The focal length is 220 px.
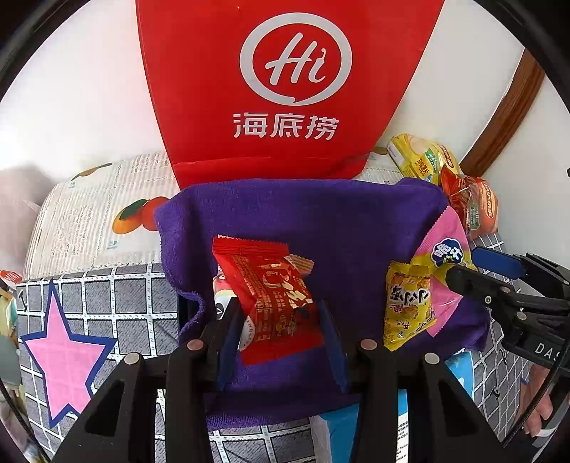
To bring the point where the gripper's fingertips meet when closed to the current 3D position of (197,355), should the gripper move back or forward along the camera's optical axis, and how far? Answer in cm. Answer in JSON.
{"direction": "back", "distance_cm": 6.2}

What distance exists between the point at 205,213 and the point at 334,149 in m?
0.15

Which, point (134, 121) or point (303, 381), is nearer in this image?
point (303, 381)

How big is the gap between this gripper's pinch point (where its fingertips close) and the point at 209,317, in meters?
0.06

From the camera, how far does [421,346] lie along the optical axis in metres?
0.18

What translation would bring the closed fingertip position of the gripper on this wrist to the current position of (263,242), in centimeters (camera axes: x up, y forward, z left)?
(3.8, 0.2, 1.0)

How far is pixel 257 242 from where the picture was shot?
0.428 feet

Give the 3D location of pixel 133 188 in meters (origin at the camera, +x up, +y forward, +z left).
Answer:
(0.078, 0.232, 0.194)

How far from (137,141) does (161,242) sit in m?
0.20

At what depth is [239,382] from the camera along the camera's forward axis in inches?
6.01

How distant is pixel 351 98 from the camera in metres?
0.15

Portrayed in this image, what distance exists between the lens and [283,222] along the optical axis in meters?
0.22

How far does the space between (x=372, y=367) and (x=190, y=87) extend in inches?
7.82

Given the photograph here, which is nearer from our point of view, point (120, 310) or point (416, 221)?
point (120, 310)

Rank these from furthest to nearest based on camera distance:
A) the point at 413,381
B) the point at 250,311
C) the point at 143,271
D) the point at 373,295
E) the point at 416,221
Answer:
the point at 416,221
the point at 373,295
the point at 143,271
the point at 250,311
the point at 413,381

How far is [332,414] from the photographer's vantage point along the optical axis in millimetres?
114

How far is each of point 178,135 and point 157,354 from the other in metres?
0.19

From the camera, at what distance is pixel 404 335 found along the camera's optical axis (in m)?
0.17

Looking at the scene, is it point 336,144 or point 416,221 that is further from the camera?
point 416,221

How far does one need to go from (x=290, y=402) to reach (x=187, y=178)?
231 millimetres

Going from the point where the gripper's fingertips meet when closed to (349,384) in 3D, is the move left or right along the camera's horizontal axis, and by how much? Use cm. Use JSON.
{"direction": "right", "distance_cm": 2.4}

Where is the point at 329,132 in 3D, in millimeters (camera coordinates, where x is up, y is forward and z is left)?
(110, 185, -46)

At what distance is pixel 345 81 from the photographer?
134 millimetres

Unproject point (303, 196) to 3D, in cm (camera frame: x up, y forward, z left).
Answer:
(5.2, 21.9, -2.3)

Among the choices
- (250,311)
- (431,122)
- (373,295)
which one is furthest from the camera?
(431,122)

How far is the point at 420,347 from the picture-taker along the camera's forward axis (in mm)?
180

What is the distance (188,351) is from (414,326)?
186 mm
